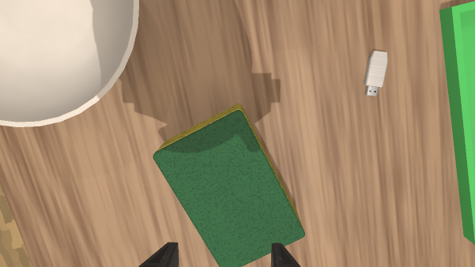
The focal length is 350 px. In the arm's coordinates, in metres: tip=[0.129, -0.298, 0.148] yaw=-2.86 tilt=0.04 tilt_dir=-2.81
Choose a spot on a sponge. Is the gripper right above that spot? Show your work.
Sponge: pixel (229, 189)
Spot straight below the gripper: (230, 176)
Offset right in the picture ≈ 0.000 m
Offset up in the picture ≈ -0.008 m
Picture right, in the arm's axes = (cos(yaw), sin(yaw)) = (cos(-2.86), sin(-2.86)) = (-0.961, -0.278)
Picture up, in the arm's axes = (-sin(yaw), cos(yaw)) = (0.278, -0.961)
Move = offset right × picture right + offset up × picture up = 0.000 × (-0.961, -0.278) + (-0.008) × (0.278, -0.961) = (-0.002, 0.008) m
Target = tip + move = (0.129, -0.298) + (-0.002, 0.008) = (0.127, -0.290) m
Length of the move = √((-0.002)² + 0.008²) = 0.008 m
Lined up (within 0.02 m)? 0.008 < 0.02, so yes
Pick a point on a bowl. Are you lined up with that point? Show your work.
Bowl: pixel (62, 35)
Spot straight below the gripper: (230, 176)
Offset right in the picture ≈ -0.113 m
Offset up in the picture ≈ 0.088 m
Picture right, in the arm's axes = (cos(yaw), sin(yaw)) = (cos(-2.86), sin(-2.86)) = (-0.961, -0.278)
Picture up, in the arm's axes = (-sin(yaw), cos(yaw)) = (0.278, -0.961)
Move = offset right × picture right + offset up × picture up = -0.113 × (-0.961, -0.278) + 0.088 × (0.278, -0.961) = (0.133, -0.053) m
Target = tip + move = (0.129, -0.298) + (0.133, -0.053) = (0.262, -0.351) m
Length of the move = √(0.133² + (-0.053)²) = 0.143 m
Lined up (within 0.02 m)? 0.143 ≥ 0.02, so no
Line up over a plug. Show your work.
Plug: pixel (375, 72)
Spot straight below the gripper: (230, 176)
Offset right in the picture ≈ 0.103 m
Offset up in the picture ≈ 0.067 m
Picture right, in the arm's axes = (cos(yaw), sin(yaw)) = (cos(-2.86), sin(-2.86)) = (-0.961, -0.278)
Picture up, in the arm's axes = (-sin(yaw), cos(yaw)) = (0.278, -0.961)
Move = offset right × picture right + offset up × picture up = 0.103 × (-0.961, -0.278) + 0.067 × (0.278, -0.961) = (-0.080, -0.093) m
Target = tip + move = (0.129, -0.298) + (-0.080, -0.093) = (0.049, -0.391) m
Length of the move = √((-0.080)² + (-0.093)²) = 0.123 m
Lined up before moving (within 0.02 m)? 0.123 ≥ 0.02, so no
